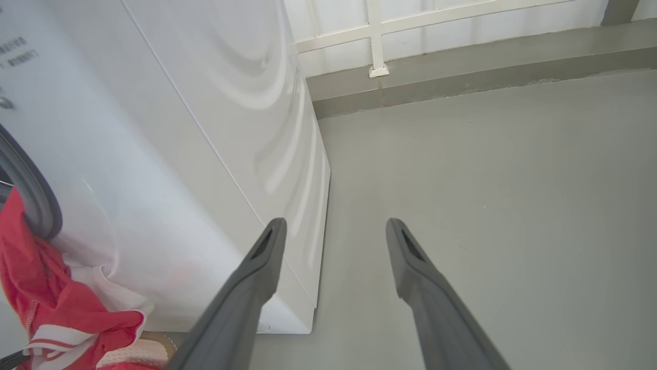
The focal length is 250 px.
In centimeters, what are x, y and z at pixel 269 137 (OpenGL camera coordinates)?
(-8.0, 6.2, -33.5)

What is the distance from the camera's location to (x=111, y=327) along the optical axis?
278 mm

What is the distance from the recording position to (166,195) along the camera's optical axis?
0.184 metres

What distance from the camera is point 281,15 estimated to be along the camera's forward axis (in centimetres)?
44.2

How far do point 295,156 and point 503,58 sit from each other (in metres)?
0.877

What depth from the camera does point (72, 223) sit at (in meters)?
0.256

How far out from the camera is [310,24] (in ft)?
2.878

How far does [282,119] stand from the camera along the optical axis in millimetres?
392

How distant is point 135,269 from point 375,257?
1.290 feet

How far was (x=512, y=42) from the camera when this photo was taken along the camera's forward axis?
918mm

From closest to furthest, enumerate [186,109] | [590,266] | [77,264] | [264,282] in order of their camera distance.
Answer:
[264,282], [186,109], [77,264], [590,266]

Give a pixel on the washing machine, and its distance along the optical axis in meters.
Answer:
(216, 133), 0.225 meters

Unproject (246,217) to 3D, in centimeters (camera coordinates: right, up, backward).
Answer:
(-8.6, -3.6, -26.1)

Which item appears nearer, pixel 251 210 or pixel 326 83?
pixel 251 210

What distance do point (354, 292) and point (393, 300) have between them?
0.235ft

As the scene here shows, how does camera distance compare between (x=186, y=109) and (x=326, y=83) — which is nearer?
(x=186, y=109)

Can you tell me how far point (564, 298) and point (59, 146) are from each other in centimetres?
62.2

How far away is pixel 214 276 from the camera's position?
0.270 metres
